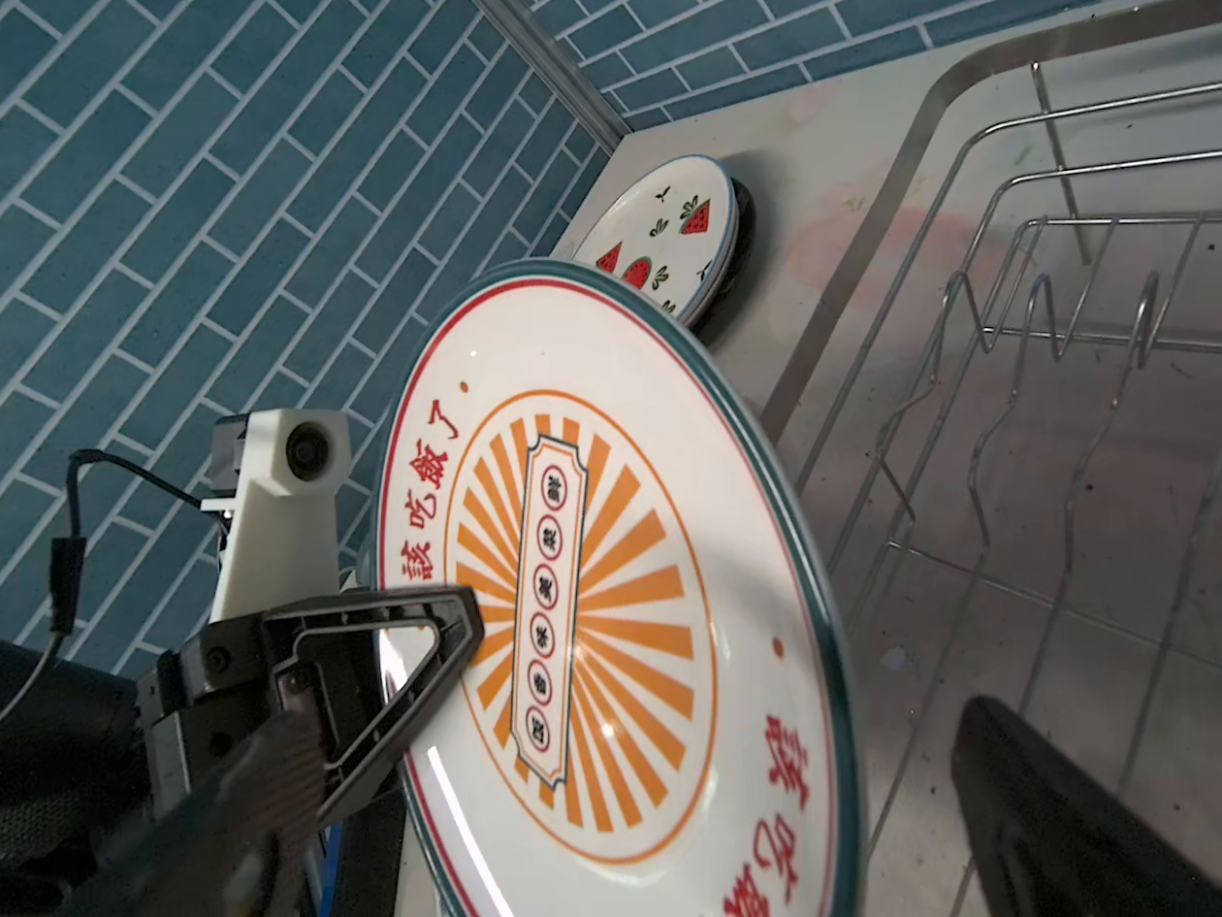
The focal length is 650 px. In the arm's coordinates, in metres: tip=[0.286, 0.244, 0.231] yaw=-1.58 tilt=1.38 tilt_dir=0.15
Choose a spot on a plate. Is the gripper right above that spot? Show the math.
Plate: at (633, 762)
Where the gripper would land: (780, 819)
Error right in the picture ≈ -0.040 m
Error up in the picture ≈ 0.022 m
Picture right, in the arm's axes = (cos(yaw), sin(yaw)) = (cos(-1.58), sin(-1.58)) = (-0.009, -1.000)
Picture up, in the arm's axes = (-sin(yaw), cos(yaw)) = (1.000, -0.009)
Move = error right × picture right + error up × picture up = -0.040 × (-0.009, -1.000) + 0.022 × (1.000, -0.009) = (0.022, 0.040) m
Goal = tip + move = (0.286, 0.244) + (0.022, 0.040) = (0.308, 0.284) m
Length of the move = √(0.022² + 0.040²) = 0.046 m
Lined up (within 0.02 m)? 0.046 ≥ 0.02, so no
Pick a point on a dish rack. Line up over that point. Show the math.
Dish rack: at (1170, 478)
Where the gripper would land: (780, 819)
Error right in the picture ≈ 0.102 m
Error up in the picture ≈ 0.127 m
Picture right, in the arm's axes = (cos(yaw), sin(yaw)) = (cos(-1.58), sin(-1.58)) = (-0.009, -1.000)
Picture up, in the arm's axes = (-sin(yaw), cos(yaw)) = (1.000, -0.009)
Move = error right × picture right + error up × picture up = 0.102 × (-0.009, -1.000) + 0.127 × (1.000, -0.009) = (0.126, -0.103) m
Goal = tip + move = (0.286, 0.244) + (0.126, -0.103) = (0.412, 0.141) m
Length of the move = √(0.126² + (-0.103)²) = 0.163 m
Lined up before the move (within 0.02 m)? 0.163 ≥ 0.02, so no
